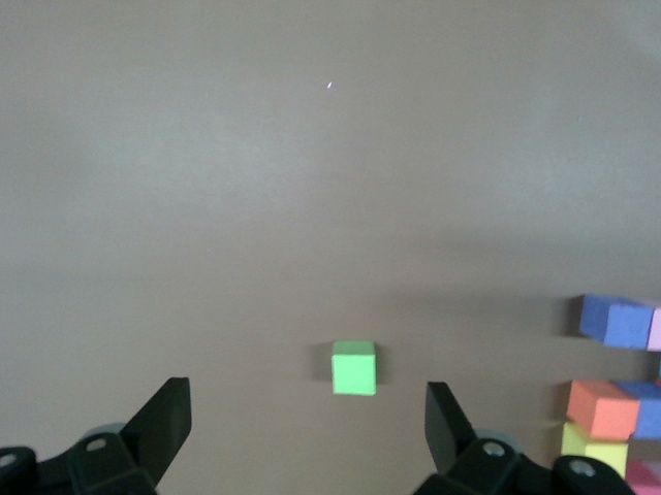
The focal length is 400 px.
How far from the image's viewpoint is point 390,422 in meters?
0.647

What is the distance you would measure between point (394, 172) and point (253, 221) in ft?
0.732

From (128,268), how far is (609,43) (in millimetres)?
782

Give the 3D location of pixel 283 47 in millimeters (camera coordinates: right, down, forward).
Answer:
(-72, -294, 573)

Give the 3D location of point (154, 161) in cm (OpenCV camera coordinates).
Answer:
(-27.1, -13.7, 60.3)

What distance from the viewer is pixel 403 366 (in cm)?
63.3

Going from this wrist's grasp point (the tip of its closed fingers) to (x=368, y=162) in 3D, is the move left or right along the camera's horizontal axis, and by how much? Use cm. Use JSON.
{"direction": "right", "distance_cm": 6.1}

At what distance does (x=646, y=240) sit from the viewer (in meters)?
0.593

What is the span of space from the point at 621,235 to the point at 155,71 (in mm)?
733

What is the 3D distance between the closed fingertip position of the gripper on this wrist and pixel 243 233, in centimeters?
47.5

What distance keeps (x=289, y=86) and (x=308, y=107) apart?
4.1 cm

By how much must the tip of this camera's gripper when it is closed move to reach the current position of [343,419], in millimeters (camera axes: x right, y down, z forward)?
(26, 210, 485)

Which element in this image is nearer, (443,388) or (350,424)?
(443,388)

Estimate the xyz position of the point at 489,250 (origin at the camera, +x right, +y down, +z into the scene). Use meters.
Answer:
(0.234, -0.003, 0.603)

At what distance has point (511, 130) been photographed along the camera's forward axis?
0.578 m

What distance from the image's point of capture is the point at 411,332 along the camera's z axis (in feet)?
2.050

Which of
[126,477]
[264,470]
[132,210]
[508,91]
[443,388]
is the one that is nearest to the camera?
[126,477]

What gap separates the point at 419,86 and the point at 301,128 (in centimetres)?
18.2

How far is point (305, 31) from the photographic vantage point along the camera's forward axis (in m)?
0.569

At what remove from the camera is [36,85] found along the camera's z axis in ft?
1.948

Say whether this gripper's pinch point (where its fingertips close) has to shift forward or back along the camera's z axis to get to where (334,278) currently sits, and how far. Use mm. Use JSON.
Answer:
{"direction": "forward", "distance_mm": 453}

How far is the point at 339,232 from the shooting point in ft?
1.992

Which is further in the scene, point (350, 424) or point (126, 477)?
point (350, 424)

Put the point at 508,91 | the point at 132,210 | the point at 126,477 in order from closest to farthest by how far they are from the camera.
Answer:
the point at 126,477
the point at 508,91
the point at 132,210

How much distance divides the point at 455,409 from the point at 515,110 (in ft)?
1.836

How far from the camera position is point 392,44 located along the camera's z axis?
0.567m

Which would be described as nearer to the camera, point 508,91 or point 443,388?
point 443,388
